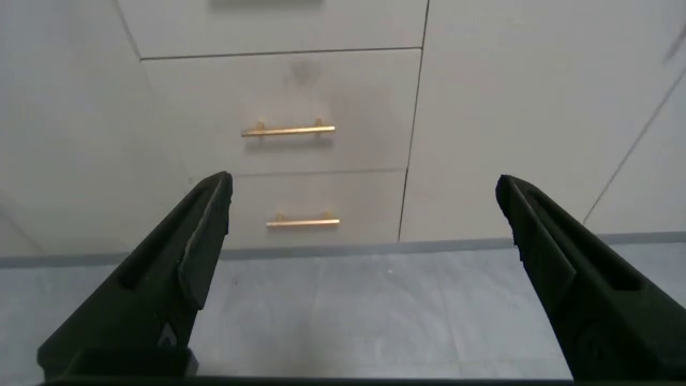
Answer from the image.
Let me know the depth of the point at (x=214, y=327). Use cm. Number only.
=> 75.6
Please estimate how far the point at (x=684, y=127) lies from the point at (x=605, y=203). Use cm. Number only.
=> 20.4
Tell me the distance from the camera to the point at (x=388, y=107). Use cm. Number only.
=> 56.4
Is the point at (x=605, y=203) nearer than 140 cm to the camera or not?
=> Yes
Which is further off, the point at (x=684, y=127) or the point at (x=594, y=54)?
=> point at (x=684, y=127)
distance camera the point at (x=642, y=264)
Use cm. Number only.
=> 88.0
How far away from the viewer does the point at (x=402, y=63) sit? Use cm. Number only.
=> 51.1
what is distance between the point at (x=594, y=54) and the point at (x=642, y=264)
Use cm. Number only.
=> 66.7
